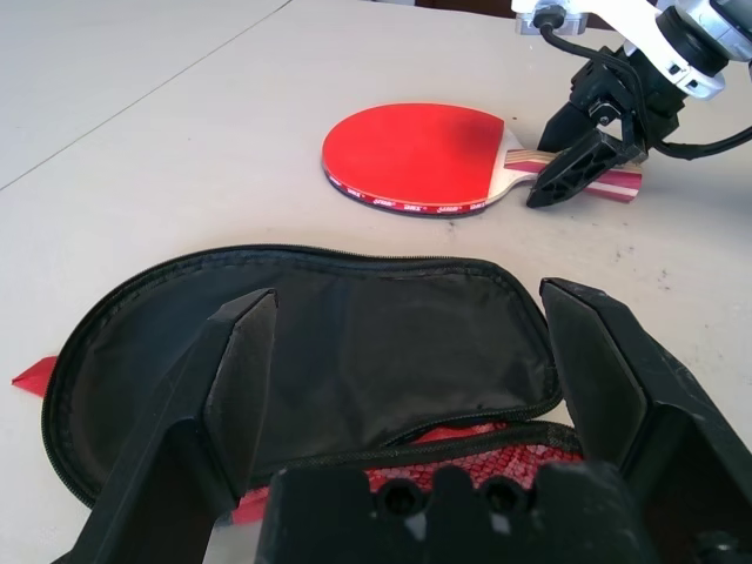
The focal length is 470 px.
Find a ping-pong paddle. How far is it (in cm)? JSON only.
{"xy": [424, 159], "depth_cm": 40.3}
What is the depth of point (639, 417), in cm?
7.9
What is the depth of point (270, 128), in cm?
47.0
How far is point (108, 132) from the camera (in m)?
0.460
